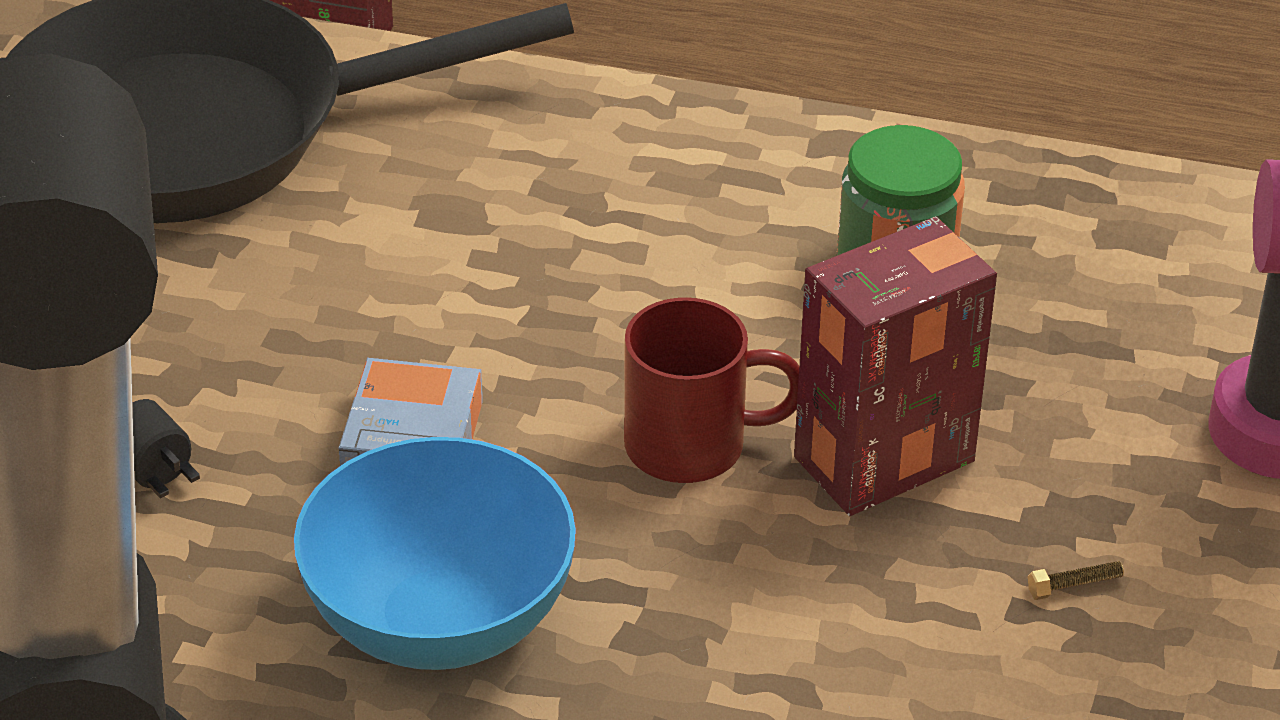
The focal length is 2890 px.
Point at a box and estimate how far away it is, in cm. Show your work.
Location: (892, 364)
Endpoints: (886, 499), (903, 229)
Apparent size = sqrt((903 - 886)**2 + (499 - 229)**2) = 271 px
Physical size ~ 17.0 cm
Depth = focal length * physical size / apparent size = 2890 * 17.0 / 271 = 181.3 cm
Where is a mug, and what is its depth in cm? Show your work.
Location: (698, 408)
Endpoints: (711, 301), (711, 478)
Apparent size = 478 - 301 = 177 px
Physical size ~ 10.9 cm
Depth = focal length * physical size / apparent size = 2890 * 10.9 / 177 = 178.0 cm
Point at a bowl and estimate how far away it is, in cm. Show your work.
Location: (435, 550)
Endpoints: (295, 553), (572, 553)
Apparent size = 572 - 295 = 277 px
Physical size ~ 15.9 cm
Depth = focal length * physical size / apparent size = 2890 * 15.9 / 277 = 165.9 cm
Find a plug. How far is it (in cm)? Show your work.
Location: (159, 448)
Endpoints: (145, 399), (168, 482)
Apparent size = sqrt((168 - 145)**2 + (482 - 399)**2) = 86 px
Physical size ~ 5.3 cm
Depth = focal length * physical size / apparent size = 2890 * 5.3 / 86 = 178.1 cm
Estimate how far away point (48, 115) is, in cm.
127.7
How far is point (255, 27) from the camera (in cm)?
208.3
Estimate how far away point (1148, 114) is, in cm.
335.6
